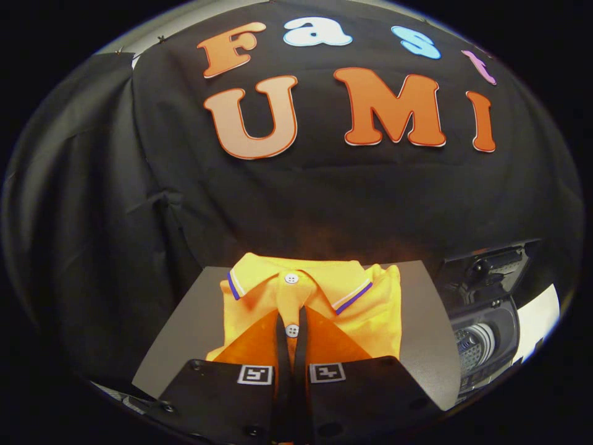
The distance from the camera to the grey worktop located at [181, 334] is 222mm.
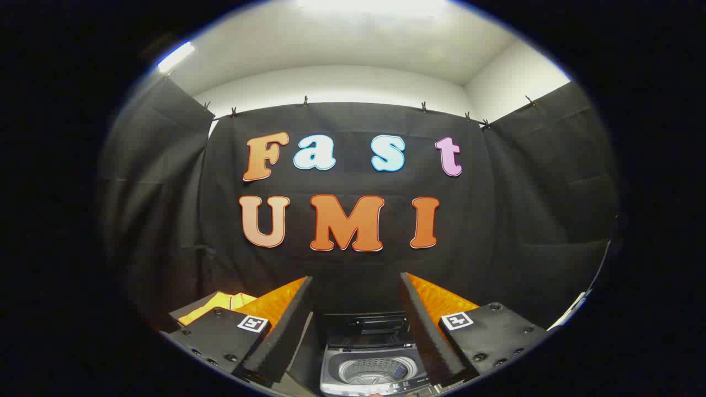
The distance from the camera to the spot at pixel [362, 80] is 1273mm.
